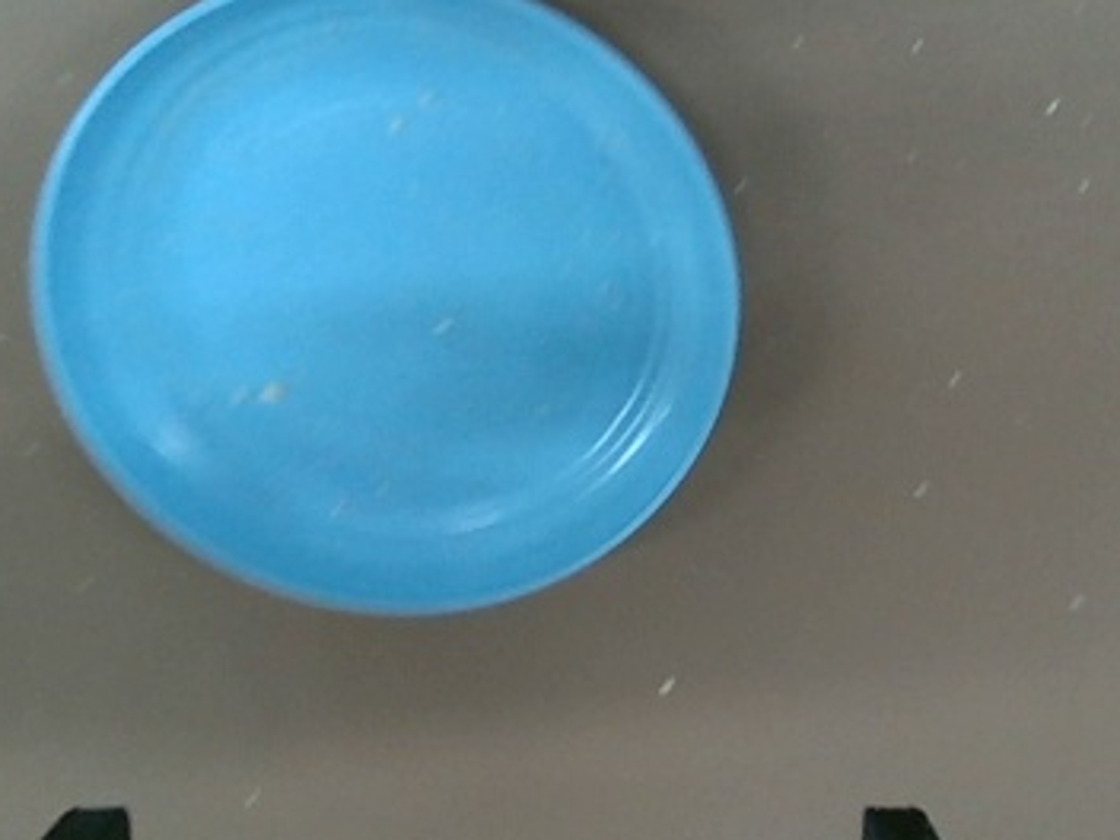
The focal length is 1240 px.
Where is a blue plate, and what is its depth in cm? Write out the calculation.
Location: (389, 272)
Endpoints: (33, 289), (736, 289)
Size in pixels = 736 − 33 = 703 px
True size ≈ 19.9 cm
Depth = focal length × true size / size in pixels = 1240 × 19.9 / 703 = 35.1 cm
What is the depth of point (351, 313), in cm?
37.1
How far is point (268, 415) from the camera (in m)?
0.384
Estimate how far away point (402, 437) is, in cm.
38.9
